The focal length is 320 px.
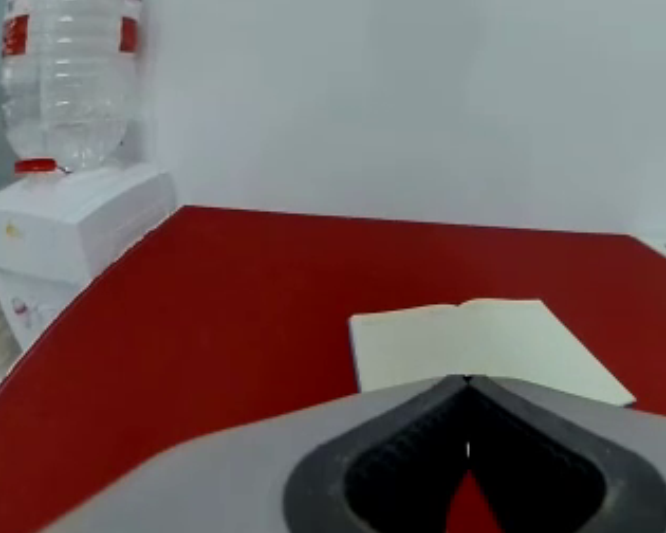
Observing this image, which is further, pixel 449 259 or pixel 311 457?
pixel 449 259

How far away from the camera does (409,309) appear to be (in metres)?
0.426

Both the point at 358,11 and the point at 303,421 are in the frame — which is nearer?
the point at 303,421

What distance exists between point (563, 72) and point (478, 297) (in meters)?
0.556

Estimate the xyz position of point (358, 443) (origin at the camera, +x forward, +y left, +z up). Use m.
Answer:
(0.071, -0.004, -0.040)

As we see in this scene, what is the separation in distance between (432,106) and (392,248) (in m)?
0.305

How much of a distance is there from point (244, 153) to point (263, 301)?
1.180ft

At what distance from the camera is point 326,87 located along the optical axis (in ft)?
1.936

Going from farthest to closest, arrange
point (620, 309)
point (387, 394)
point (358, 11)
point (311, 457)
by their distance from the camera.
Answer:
1. point (358, 11)
2. point (620, 309)
3. point (387, 394)
4. point (311, 457)

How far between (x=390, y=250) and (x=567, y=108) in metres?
0.532

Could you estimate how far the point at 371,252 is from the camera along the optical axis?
1.882 ft

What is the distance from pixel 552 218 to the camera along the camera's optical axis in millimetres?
668

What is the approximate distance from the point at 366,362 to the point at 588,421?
0.990ft

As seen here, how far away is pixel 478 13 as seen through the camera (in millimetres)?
475

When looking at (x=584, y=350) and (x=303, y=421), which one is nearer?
(x=303, y=421)

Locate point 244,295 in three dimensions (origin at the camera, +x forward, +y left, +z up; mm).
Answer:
(467, 122, -39)

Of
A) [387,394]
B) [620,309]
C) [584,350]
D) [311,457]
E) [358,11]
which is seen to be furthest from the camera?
[358,11]

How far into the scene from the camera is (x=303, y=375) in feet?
1.134

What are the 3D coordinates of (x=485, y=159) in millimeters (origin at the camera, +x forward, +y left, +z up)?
(620, -323, 237)

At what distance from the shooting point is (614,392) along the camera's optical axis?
259 mm

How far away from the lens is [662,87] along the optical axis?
0.447m

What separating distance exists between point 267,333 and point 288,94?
1.497ft

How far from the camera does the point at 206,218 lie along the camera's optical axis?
2.227 ft
